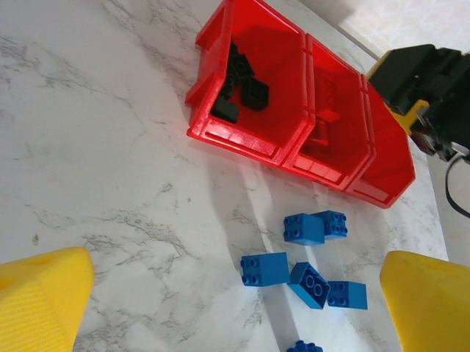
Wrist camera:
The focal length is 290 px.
### Estimate how far the translucent red plastic bin at 338,108 sits to the left or right of the gripper tips.
(A) left 14.3 centimeters
(B) right 14.3 centimeters
(B) right 14.3 centimeters

### How much do I need to move up or down, in my own frame, to center the gripper on the larger blue brick at 307,282?
(A) up 20.8 centimeters
(B) down 20.8 centimeters
(B) down 20.8 centimeters

### Do we move right or left to line up with the larger blue brick at 307,282?
(A) left
(B) right
(B) right

